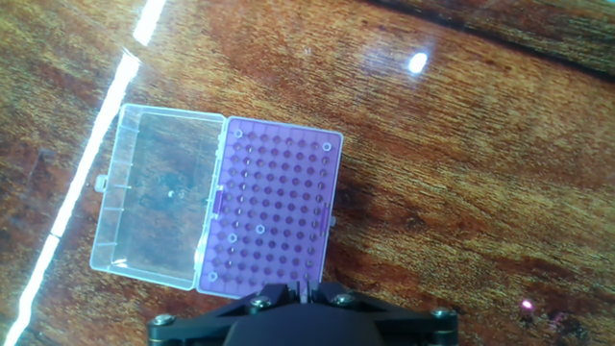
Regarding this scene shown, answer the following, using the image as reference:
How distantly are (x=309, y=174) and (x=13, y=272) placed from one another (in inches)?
9.90

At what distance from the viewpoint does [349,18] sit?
354 millimetres

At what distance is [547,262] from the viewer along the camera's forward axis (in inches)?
12.98

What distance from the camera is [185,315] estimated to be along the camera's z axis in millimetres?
336

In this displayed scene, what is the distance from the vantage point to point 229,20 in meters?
0.358

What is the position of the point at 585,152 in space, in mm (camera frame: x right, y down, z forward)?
(213, -13, 337)

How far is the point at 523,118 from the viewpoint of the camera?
0.341 m

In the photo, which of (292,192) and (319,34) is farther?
(319,34)

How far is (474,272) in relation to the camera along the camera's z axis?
1.086 feet

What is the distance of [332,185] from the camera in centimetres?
29.6

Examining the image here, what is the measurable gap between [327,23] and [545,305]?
275 mm

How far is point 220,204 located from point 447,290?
0.597 ft

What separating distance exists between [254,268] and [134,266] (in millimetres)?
110

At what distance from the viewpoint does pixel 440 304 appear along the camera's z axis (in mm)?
330

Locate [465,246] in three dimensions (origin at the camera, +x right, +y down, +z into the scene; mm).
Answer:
(119, 59, 333)

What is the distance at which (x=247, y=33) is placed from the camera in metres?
0.357

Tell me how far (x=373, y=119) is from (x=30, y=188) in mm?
281

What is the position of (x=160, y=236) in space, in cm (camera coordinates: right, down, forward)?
(-11.7, 5.3, 34.1)

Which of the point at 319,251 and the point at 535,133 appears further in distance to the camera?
the point at 535,133

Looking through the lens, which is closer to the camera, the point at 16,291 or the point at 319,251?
the point at 319,251

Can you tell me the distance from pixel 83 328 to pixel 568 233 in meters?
0.379
